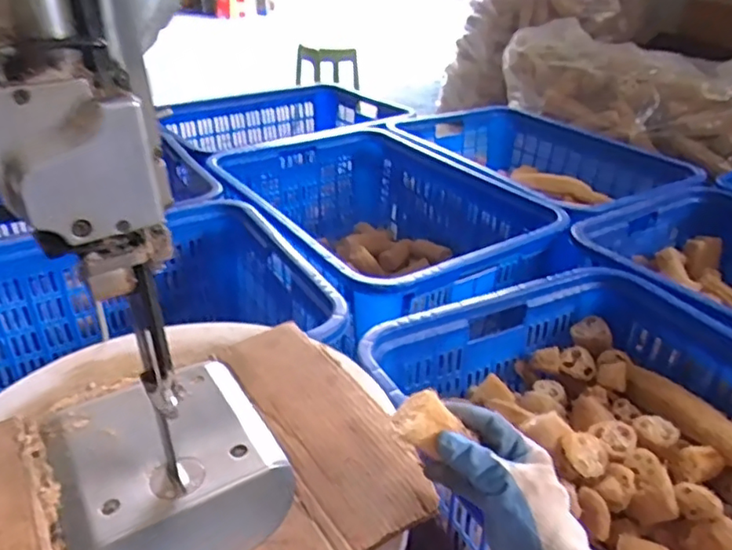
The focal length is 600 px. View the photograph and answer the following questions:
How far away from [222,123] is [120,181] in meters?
2.08

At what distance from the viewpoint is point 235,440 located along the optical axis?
583 mm

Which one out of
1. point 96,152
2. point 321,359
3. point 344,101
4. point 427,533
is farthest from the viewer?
point 344,101

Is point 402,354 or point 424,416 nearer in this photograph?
point 424,416

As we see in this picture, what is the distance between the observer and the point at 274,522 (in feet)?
1.67

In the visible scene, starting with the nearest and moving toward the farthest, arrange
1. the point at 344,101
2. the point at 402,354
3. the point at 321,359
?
1. the point at 321,359
2. the point at 402,354
3. the point at 344,101

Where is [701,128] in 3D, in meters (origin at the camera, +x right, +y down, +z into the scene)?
(1.256, -0.547, 2.234)

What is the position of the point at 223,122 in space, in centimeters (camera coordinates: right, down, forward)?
(-54.5, -58.6, 229.6)

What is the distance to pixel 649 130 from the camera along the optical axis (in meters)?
2.28

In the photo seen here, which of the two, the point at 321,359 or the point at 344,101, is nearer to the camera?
the point at 321,359

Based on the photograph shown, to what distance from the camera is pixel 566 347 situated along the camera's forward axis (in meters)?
1.12

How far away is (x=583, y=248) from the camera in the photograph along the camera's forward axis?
4.102 feet

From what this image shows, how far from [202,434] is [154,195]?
1.030ft

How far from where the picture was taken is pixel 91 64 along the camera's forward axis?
1.037 feet

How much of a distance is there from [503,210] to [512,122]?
32.01 inches

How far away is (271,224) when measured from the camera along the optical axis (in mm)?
1250

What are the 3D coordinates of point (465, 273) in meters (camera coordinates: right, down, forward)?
(0.202, -0.004, 1.209)

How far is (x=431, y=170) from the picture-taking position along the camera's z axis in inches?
67.51

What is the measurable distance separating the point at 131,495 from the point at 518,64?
2.47 metres

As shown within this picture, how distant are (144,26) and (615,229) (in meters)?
1.31

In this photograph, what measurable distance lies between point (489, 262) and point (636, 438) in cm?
49.7

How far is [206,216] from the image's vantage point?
4.411ft
